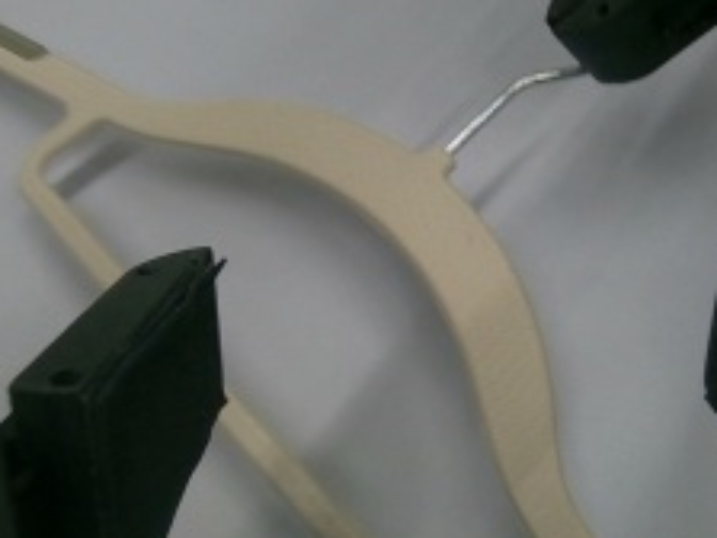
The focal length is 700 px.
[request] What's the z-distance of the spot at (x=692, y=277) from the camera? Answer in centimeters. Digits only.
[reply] 16.7
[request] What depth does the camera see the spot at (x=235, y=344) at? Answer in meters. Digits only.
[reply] 0.160
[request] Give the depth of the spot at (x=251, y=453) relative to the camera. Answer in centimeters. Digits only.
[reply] 14.6
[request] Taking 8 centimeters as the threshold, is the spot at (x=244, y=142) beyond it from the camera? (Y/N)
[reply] Y
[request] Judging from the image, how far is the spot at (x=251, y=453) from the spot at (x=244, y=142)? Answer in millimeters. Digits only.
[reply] 79
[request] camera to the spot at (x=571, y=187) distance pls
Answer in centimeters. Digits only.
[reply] 18.1
